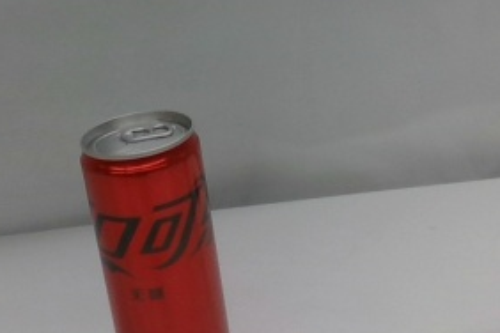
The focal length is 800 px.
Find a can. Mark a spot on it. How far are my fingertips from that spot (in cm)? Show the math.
Where the fingertips would meet: pixel (244, 296), depth ≈ 11.9 cm
Can: pixel (142, 162), depth ≈ 35.0 cm
Ahead = object depth - fingertip depth = 35.0 - 11.9 = 23.1 cm
Right of the fingertips ≈ -3.0 cm
Down from the fingertips ≈ 0.4 cm
Total distance = √(ahead² + right² + down²) = √(23.1² + (-3.0)² + 0.4²) = 23.3 cm
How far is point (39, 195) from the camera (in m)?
0.63
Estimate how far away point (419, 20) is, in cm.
59.9
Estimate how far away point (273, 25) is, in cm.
59.4
